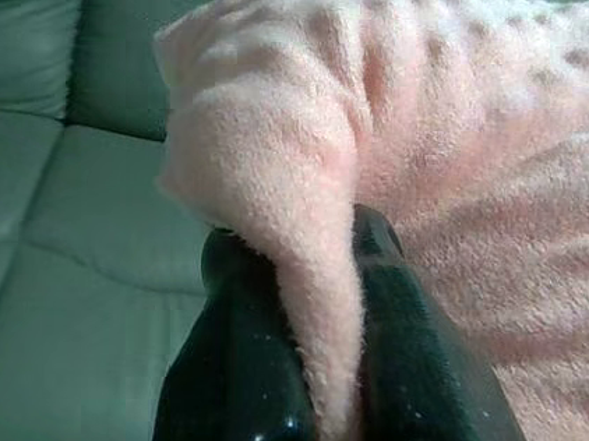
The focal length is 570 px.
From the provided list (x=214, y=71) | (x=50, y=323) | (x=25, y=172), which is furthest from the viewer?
(x=25, y=172)

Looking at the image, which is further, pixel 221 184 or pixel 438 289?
pixel 438 289

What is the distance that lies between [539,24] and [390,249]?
99 millimetres

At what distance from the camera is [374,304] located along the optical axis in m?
0.065

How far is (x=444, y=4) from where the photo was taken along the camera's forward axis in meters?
0.132

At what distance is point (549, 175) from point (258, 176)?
2.62 inches

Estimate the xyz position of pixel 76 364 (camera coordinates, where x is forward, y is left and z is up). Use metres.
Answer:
(0.541, 0.208, -0.138)

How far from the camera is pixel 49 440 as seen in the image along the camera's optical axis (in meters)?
0.499

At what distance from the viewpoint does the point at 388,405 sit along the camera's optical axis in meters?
0.057

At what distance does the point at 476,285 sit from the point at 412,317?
4.1cm

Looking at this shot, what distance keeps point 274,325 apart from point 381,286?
0.013m

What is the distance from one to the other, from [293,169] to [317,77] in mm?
29

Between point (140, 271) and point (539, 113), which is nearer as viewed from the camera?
point (539, 113)

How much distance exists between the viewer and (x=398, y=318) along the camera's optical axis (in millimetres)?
63

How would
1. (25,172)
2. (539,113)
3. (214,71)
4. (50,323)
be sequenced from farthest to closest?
1. (25,172)
2. (50,323)
3. (539,113)
4. (214,71)

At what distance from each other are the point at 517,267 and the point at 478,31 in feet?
0.188

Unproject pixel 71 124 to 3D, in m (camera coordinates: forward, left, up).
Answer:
(0.876, 0.349, 0.150)

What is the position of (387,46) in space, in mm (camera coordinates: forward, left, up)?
(108, -18, 33)

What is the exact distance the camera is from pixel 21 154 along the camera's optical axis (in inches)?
30.47

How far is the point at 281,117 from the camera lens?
76mm

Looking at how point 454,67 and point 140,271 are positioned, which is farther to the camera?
point 140,271

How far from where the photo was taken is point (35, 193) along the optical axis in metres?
0.731

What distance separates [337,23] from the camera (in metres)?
0.106
